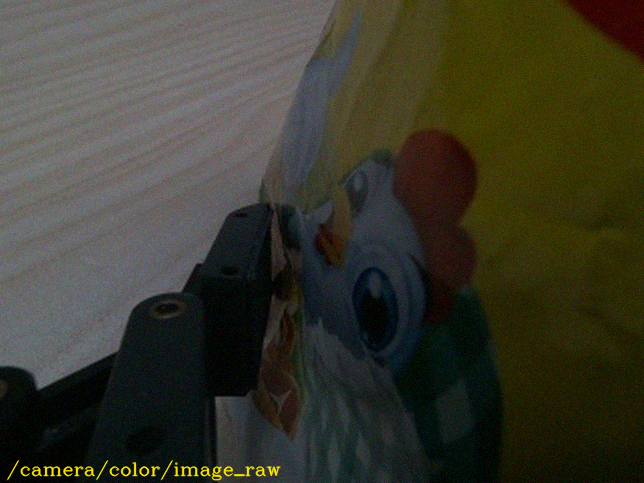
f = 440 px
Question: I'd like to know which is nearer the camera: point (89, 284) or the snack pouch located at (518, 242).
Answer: snack pouch located at (518, 242)

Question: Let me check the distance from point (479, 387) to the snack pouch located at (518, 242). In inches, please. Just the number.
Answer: 0.7

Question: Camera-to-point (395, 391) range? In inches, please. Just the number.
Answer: 2.5

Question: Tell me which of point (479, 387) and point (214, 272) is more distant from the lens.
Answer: point (214, 272)

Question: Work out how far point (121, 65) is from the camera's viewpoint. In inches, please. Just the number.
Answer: 7.5

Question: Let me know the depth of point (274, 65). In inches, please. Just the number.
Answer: 9.0

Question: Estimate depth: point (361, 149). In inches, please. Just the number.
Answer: 2.9

